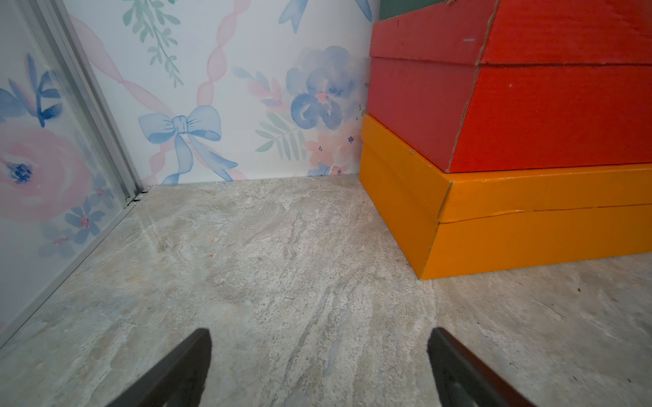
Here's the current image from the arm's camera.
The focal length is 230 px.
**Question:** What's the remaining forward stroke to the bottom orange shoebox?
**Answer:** Approx. 0.124m.

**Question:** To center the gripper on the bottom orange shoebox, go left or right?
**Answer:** From what I can see, right.

